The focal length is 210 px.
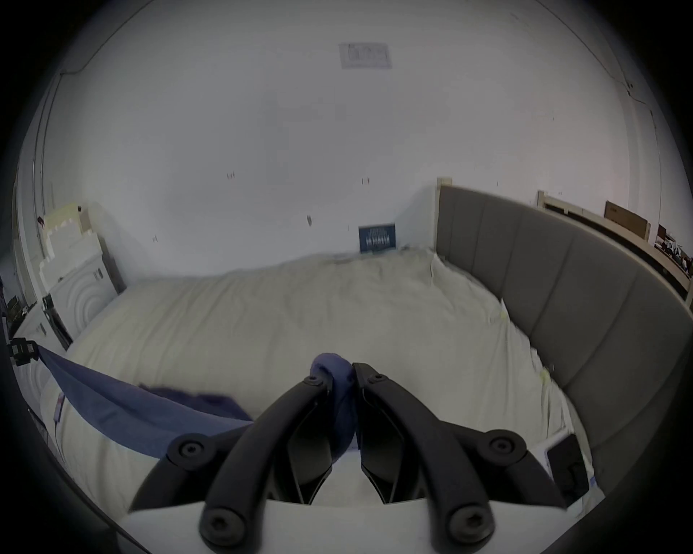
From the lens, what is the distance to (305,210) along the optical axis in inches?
35.34

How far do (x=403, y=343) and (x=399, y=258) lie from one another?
47.8 centimetres

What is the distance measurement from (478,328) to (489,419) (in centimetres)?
22.8

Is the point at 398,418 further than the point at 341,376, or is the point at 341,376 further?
the point at 341,376

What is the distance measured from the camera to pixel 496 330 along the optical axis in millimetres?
395

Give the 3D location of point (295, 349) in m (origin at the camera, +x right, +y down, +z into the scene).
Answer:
(-0.121, 0.170, 0.456)

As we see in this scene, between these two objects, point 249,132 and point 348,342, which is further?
point 249,132

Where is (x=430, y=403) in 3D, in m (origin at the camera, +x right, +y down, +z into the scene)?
(0.147, 0.221, 0.298)

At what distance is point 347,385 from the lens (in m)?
0.094

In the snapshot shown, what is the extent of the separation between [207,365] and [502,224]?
847 millimetres

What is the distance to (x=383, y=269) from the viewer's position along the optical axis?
77.4cm

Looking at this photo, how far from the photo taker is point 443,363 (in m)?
0.365

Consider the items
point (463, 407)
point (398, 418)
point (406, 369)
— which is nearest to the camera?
point (398, 418)

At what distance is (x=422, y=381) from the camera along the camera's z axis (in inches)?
13.42

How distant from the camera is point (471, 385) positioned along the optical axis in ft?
1.002

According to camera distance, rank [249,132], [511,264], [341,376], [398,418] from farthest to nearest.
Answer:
[249,132]
[511,264]
[341,376]
[398,418]

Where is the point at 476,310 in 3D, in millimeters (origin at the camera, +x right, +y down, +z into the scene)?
(347, 87, 474)

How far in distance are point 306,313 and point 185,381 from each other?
0.385 m

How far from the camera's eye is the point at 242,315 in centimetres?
59.5

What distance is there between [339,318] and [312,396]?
47.0 cm

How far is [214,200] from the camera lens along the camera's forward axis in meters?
0.824

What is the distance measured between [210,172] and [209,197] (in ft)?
0.403

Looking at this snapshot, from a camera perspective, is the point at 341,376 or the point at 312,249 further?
the point at 312,249
